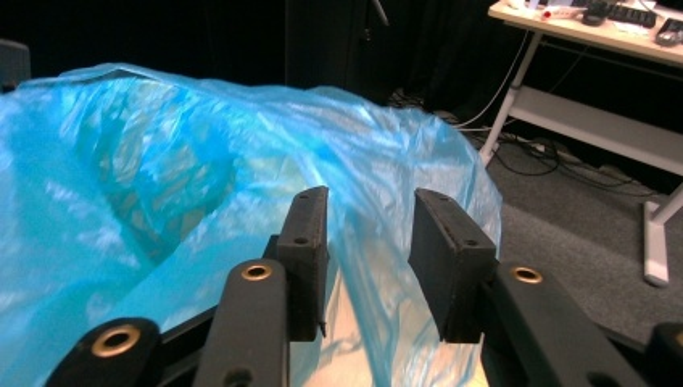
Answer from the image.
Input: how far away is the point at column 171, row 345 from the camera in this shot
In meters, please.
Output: The depth is 0.058 meters.
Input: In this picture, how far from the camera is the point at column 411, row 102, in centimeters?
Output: I'd say 207.6 centimeters.
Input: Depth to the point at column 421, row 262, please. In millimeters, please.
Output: About 102 millimeters from the camera.
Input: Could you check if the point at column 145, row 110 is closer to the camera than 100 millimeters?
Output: No
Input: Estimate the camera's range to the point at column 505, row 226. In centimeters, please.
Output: Somewhere near 141.9 centimeters.
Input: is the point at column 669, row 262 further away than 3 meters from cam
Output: No
